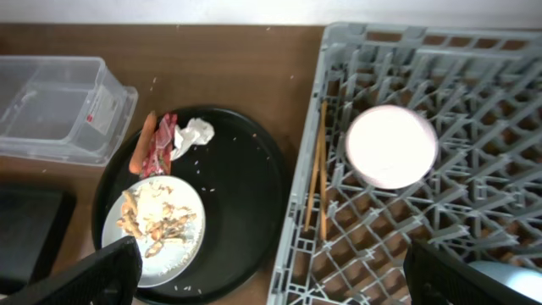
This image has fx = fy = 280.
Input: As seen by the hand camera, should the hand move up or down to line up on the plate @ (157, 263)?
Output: down
